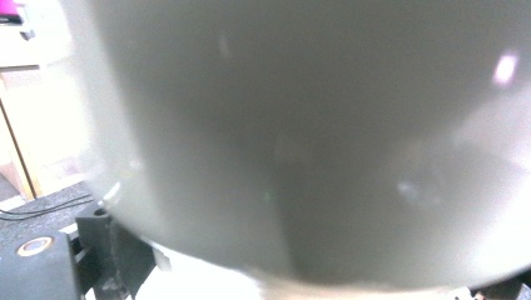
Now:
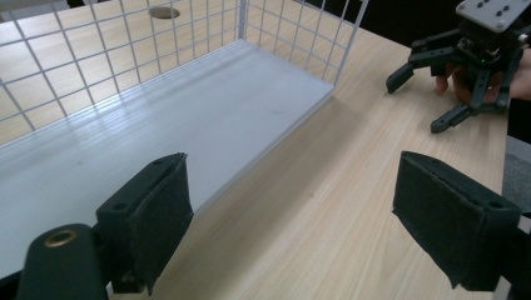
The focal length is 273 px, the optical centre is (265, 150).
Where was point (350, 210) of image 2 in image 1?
out of view
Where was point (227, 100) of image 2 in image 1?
out of view
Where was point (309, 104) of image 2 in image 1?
out of view
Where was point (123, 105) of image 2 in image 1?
out of view
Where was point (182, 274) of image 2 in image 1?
out of view
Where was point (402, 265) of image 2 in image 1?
out of view
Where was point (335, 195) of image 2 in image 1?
out of view
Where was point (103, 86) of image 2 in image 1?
out of view
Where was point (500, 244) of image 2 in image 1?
on the gripper
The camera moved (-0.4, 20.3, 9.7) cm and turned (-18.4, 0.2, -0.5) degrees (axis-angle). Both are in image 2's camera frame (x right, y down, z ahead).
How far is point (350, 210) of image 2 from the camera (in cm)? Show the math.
Same point in image 1: out of view, so can't triangulate
Depth ≈ 23.4 cm
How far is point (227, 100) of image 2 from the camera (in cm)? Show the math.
Same point in image 1: out of view, so can't triangulate
Depth ≈ 28.5 cm
